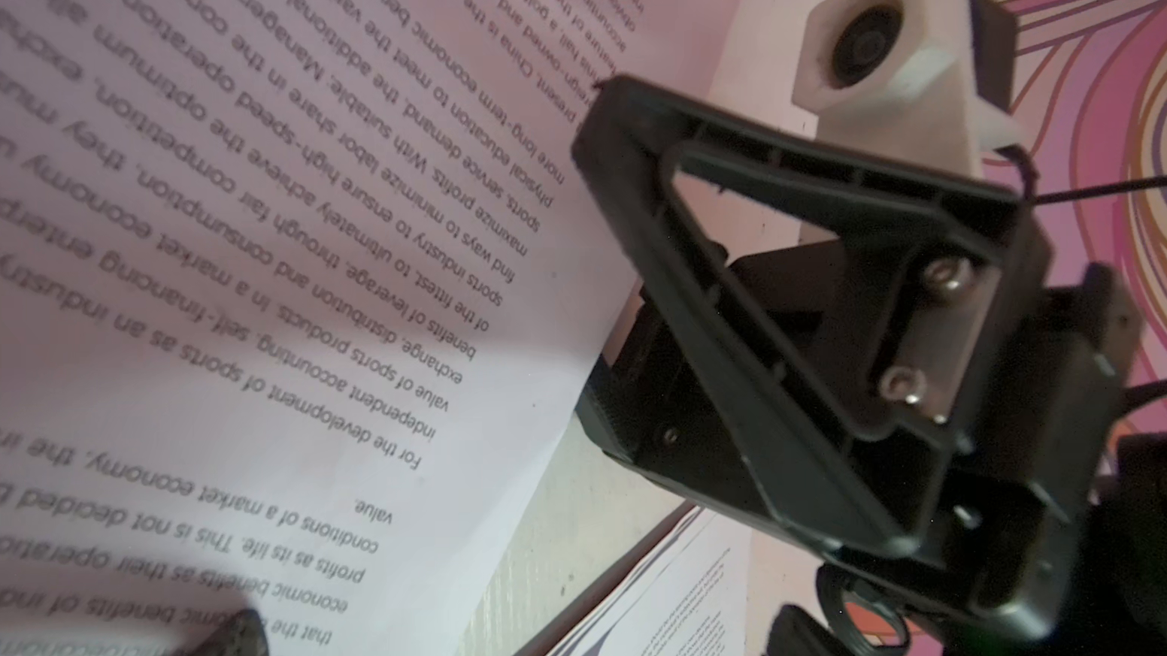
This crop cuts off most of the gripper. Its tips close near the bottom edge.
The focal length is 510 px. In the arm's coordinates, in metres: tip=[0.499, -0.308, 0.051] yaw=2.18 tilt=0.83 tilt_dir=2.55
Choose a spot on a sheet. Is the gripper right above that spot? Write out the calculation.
Sheet: at (208, 279)
Where the gripper would land: (390, 559)
Offset right in the image ≈ -0.033 m
Offset up in the image ≈ 0.063 m
Image right, in the arm's axes = (cos(yaw), sin(yaw)) = (cos(2.18), sin(2.18)) = (-0.572, 0.820)
Image up, in the arm's axes = (-sin(yaw), cos(yaw)) = (-0.820, -0.572)
Move = offset right * image right + offset up * image up = -0.033 * (-0.572, 0.820) + 0.063 * (-0.820, -0.572) = (-0.033, -0.063) m
Target = tip + move = (0.499, -0.308) + (-0.033, -0.063) = (0.466, -0.371) m
Distance to move = sqrt((-0.033)^2 + (-0.063)^2) = 0.071 m
Lined up (within 0.02 m)? 0.071 >= 0.02, so no
